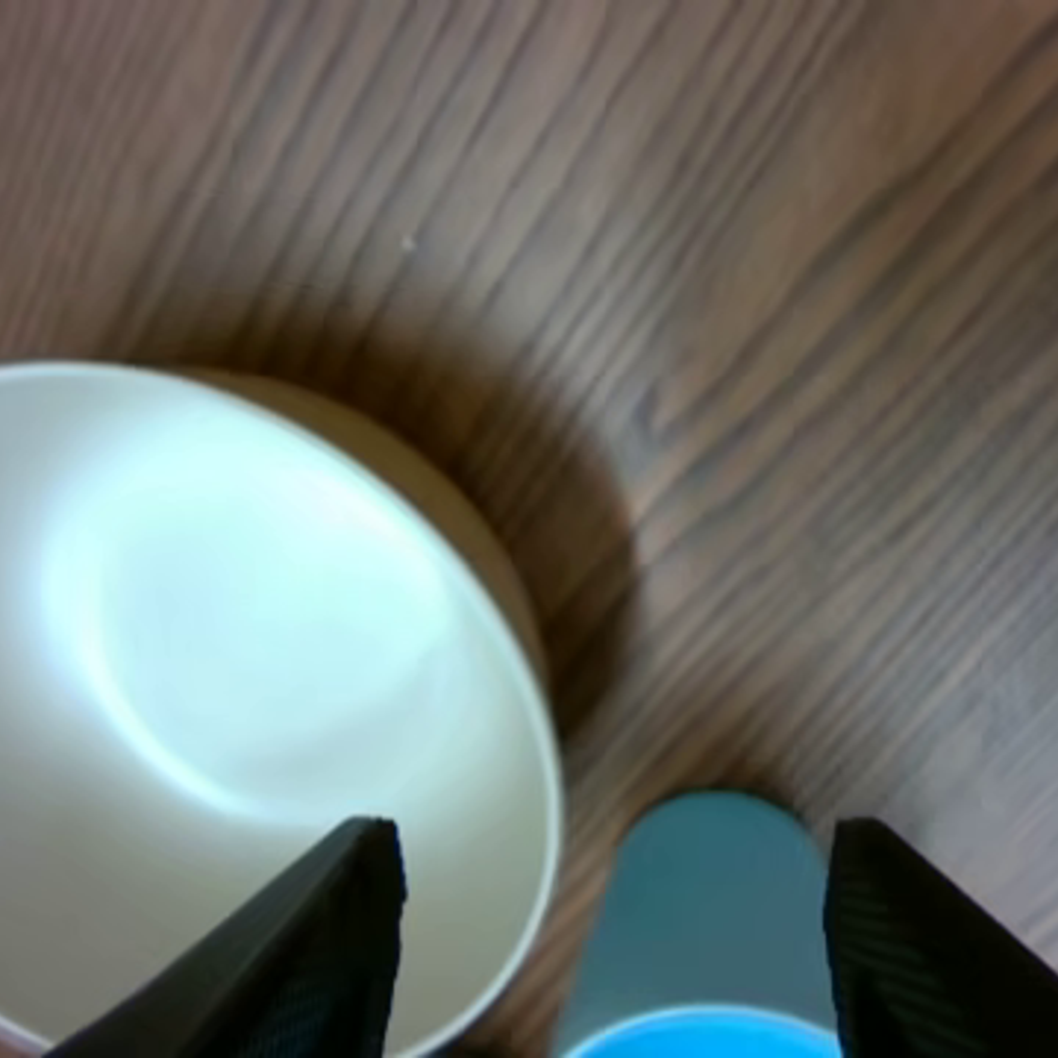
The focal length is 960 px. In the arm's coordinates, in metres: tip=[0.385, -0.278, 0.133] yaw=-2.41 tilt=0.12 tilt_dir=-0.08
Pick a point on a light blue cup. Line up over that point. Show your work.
Light blue cup: at (700, 985)
Spot straight below the gripper: (650, 480)
Gap right in the picture: about 0.014 m
Gap up in the picture: about -0.074 m
Picture right, in the arm's axes = (cos(yaw), sin(yaw)) = (cos(-2.41), sin(-2.41)) = (-0.744, -0.668)
Picture up, in the arm's axes = (-sin(yaw), cos(yaw)) = (0.668, -0.744)
Move = gap right * picture right + gap up * picture up = 0.014 * (-0.744, -0.668) + (-0.074) * (0.668, -0.744) = (-0.060, 0.046) m
Target = tip + move = (0.385, -0.278) + (-0.060, 0.046) = (0.325, -0.232) m
Distance to move = sqrt((-0.060)^2 + 0.046^2) = 0.076 m
Already lined up (within 0.02 m)? 0.076 >= 0.02, so no
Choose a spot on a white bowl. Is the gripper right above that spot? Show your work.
White bowl: at (130, 648)
Spot straight below the gripper: (650, 480)
Gap right in the picture: about -0.139 m
Gap up in the picture: about -0.053 m
Picture right, in the arm's axes = (cos(yaw), sin(yaw)) = (cos(-2.41), sin(-2.41)) = (-0.744, -0.668)
Picture up, in the arm's axes = (-sin(yaw), cos(yaw)) = (0.668, -0.744)
Move = gap right * picture right + gap up * picture up = -0.139 * (-0.744, -0.668) + (-0.053) * (0.668, -0.744) = (0.068, 0.132) m
Target = tip + move = (0.385, -0.278) + (0.068, 0.132) = (0.453, -0.146) m
Distance to move = sqrt(0.068^2 + 0.132^2) = 0.148 m
Lined up (within 0.02 m)? 0.148 >= 0.02, so no
